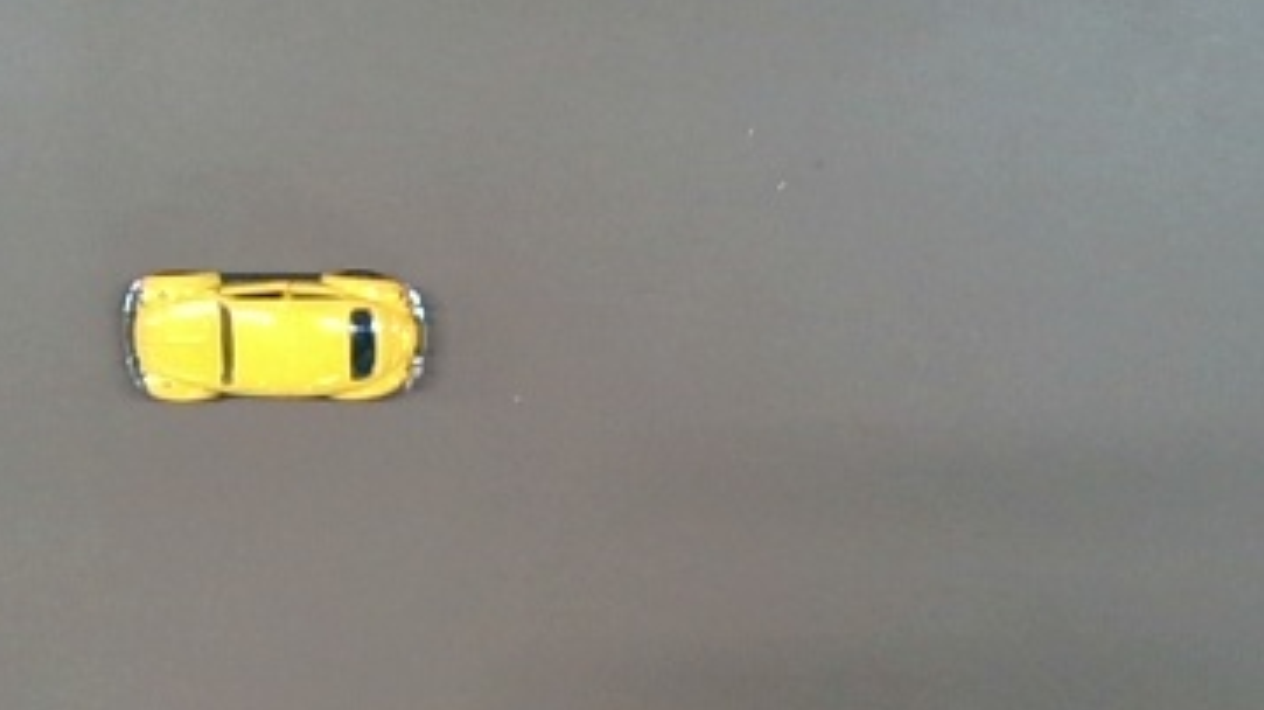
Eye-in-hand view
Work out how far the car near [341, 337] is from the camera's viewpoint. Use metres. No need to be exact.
0.49m

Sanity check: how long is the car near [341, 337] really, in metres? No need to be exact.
0.11m

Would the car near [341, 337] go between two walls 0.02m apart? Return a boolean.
false

